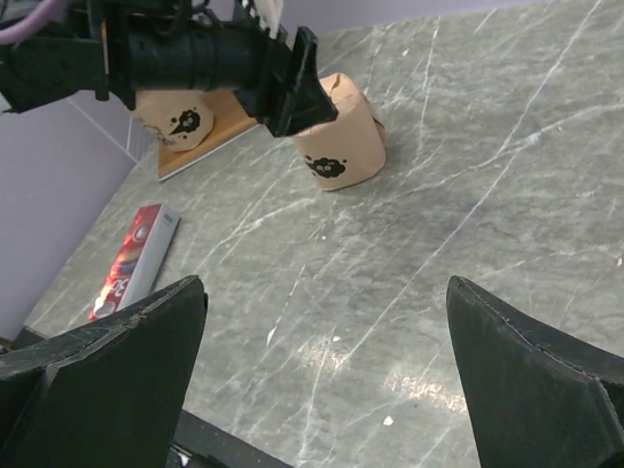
nearest to cam (point (23, 114)|point (99, 91)):
point (99, 91)
nearest to cam (point (442, 55)|point (540, 458)):
point (540, 458)
nearest to cam (point (95, 360)|point (106, 199)):
point (95, 360)
lens-to-point (186, 229) distance:
0.73 m
estimated 3D distance, point (540, 458) to point (23, 114):
0.92 m
point (95, 360) to point (99, 91) dist:
0.30 m
estimated 3D distance, point (442, 55) to point (186, 229):
0.48 m
